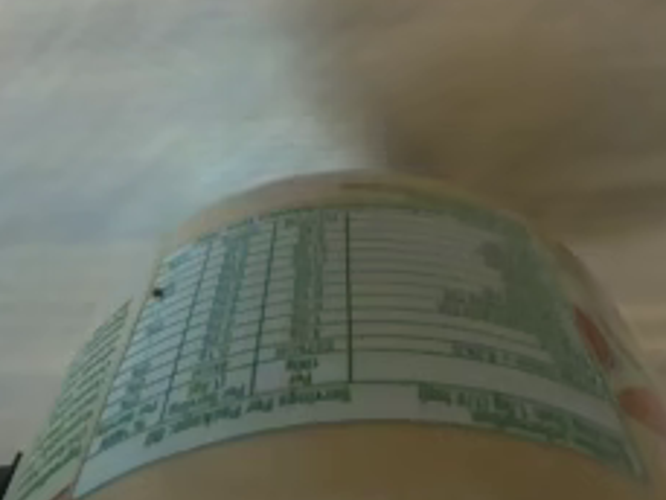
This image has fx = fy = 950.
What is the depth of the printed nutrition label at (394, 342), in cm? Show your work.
True span ≈ 3.9 cm
Edge pixels: (123, 354), (576, 335)
Apparent span = √((576 − 123)² + (354 − 335)²) = 453 px
Distance = focal length × true span / apparent span = 950 × 3.9 / 453 = 8.2 cm
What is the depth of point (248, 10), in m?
0.133
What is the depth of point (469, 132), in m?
0.137
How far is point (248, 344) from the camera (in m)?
0.075
